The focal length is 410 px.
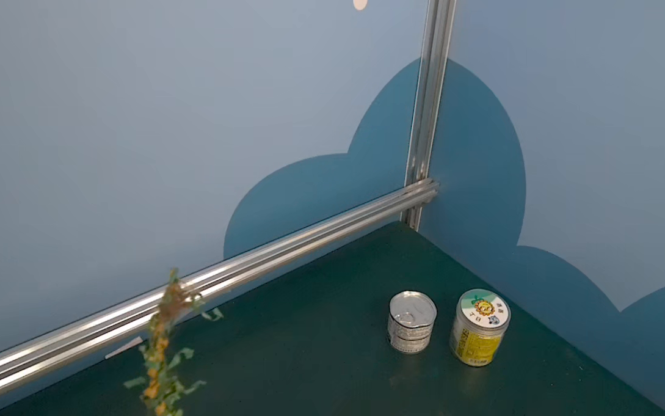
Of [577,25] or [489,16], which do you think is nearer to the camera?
[577,25]

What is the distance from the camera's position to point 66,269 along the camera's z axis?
22.37 inches

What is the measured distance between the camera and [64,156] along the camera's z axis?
20.19 inches

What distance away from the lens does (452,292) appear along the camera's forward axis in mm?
707

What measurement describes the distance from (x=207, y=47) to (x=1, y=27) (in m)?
0.172

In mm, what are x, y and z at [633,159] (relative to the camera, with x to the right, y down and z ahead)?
(420, -65, 511)

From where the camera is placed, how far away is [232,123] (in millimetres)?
604

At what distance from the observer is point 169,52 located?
52.4cm

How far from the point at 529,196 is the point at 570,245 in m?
0.104

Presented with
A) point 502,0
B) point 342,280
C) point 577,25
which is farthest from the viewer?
point 342,280

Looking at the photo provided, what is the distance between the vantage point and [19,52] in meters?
0.456

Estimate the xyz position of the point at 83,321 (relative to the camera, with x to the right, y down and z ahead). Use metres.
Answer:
(-0.299, 0.137, 0.577)

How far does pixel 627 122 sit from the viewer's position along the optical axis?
508 millimetres

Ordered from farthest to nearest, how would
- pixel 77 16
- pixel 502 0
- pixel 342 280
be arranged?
1. pixel 342 280
2. pixel 502 0
3. pixel 77 16

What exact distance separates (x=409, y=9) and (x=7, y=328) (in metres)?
0.663

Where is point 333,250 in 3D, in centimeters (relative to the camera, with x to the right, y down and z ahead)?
(0.8, 8.0, 78.6)

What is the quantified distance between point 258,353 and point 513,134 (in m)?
0.518

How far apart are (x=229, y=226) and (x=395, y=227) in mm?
327

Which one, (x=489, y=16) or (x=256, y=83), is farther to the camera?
(x=489, y=16)

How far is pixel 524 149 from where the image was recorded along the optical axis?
651 mm

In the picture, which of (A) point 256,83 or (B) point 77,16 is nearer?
(B) point 77,16

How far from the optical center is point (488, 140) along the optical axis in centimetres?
70.4

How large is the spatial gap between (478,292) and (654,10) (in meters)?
0.411
